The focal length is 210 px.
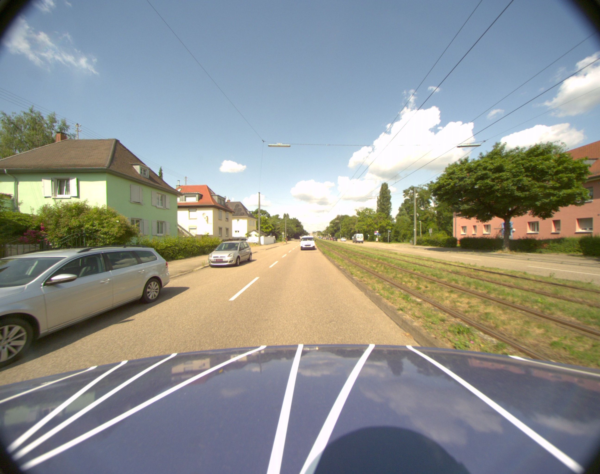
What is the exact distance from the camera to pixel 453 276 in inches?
314

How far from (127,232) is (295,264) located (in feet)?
30.3

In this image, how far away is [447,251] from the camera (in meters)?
24.1

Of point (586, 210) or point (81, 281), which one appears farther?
point (586, 210)

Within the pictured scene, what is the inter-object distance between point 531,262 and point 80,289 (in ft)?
73.0

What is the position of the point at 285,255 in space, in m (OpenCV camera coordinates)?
(-1.42, 1.51, 19.50)

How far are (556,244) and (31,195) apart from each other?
4211 cm

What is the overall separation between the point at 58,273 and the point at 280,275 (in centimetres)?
681

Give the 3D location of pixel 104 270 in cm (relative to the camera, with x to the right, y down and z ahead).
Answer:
(-402, 64, 431)

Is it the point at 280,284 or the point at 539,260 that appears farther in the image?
the point at 539,260

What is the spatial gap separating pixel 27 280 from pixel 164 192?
71.8 ft

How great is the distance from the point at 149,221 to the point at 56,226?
11.1 meters

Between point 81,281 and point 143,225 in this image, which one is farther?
point 143,225

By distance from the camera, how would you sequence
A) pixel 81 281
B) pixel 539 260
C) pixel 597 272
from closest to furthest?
pixel 81 281 → pixel 597 272 → pixel 539 260

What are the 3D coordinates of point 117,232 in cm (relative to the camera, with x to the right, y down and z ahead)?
(-918, -36, 1053)

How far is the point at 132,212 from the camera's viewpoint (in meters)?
18.7

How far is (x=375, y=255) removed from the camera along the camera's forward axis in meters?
15.8

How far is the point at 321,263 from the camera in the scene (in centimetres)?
1335

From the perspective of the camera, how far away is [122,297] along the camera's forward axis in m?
4.44

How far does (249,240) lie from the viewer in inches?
1787

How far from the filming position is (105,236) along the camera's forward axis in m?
10.4

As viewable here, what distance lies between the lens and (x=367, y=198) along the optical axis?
130 feet

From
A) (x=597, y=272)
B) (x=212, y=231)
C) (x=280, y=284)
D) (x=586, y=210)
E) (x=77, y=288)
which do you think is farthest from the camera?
(x=212, y=231)
